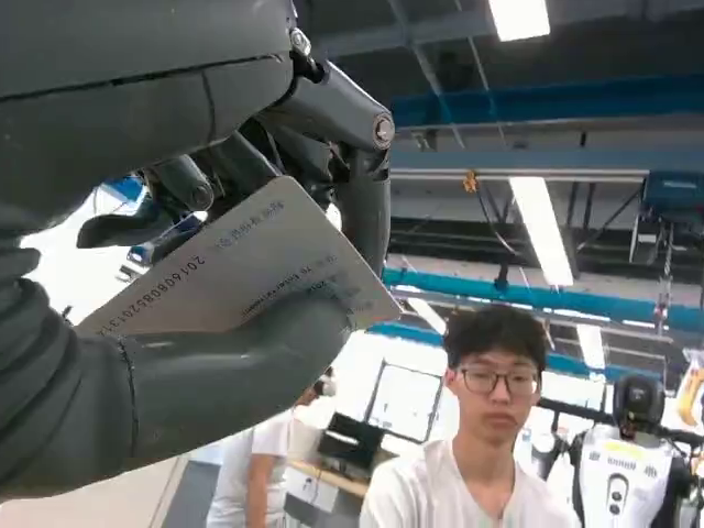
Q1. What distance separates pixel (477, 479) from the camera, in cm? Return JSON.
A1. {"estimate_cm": 79.4}

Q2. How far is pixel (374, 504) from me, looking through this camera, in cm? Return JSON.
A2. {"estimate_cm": 75.7}

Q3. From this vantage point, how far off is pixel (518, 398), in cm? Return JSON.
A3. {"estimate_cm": 76.3}

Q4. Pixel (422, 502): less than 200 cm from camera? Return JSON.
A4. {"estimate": true}

